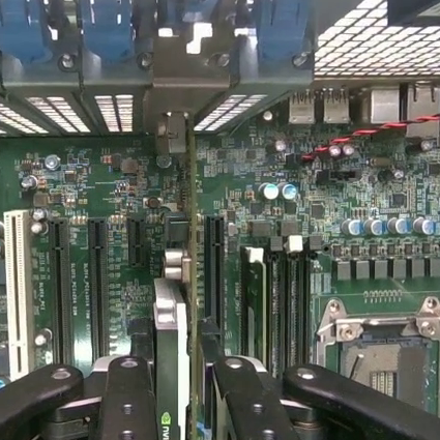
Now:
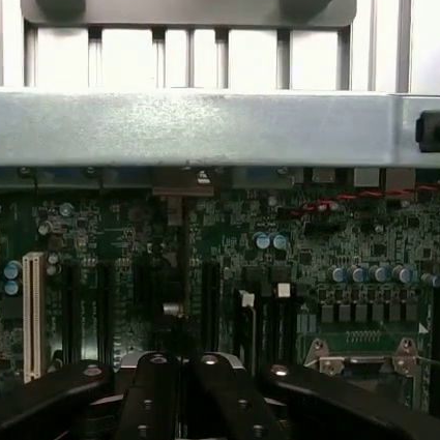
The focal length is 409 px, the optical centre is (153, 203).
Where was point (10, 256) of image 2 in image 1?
out of view
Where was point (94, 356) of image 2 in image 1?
[87, 325]
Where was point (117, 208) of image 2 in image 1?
[108, 159]
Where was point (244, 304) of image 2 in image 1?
[252, 260]
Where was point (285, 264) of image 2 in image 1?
[295, 218]
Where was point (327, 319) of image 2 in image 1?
[344, 276]
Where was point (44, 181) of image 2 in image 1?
[12, 80]
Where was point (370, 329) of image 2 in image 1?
[390, 288]
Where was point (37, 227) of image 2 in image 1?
[20, 181]
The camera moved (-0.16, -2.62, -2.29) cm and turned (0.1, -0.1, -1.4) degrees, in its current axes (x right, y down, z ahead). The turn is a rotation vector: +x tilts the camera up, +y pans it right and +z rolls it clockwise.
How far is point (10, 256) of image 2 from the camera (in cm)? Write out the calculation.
Match in image 1: out of view, so can't triangulate
Depth: about 23.6 cm
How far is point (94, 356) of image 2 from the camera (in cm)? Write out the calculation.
Match in image 1: (87, 325)
Lens distortion: small
Corrected for the turn = (87, 325) rotated by (-0.1, 0.1, 1.4) degrees = (85, 324)
Shift in y = 324 - 356 = -32 px
Pixels from centre = 324 - 203 = 121 px
Depth = (focal length * move down - pixels from centre * move ahead) / shift = (409 * (-2.62) - 121 * (-2.29)) / (-32) = (-1071.58 - (-277.09)) / (-32) = -794.49 / (-32) = 24.8 cm
